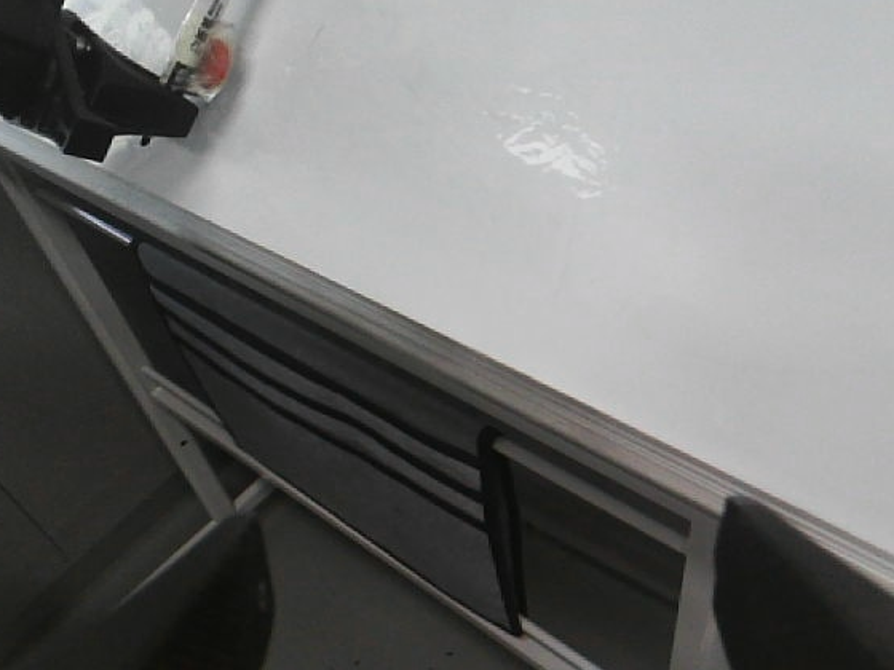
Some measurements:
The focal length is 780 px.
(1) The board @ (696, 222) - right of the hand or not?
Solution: Yes.
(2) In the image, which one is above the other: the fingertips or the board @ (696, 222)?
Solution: The board @ (696, 222).
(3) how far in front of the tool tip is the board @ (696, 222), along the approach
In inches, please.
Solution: 8.6 inches.
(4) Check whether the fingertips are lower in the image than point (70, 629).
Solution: No.
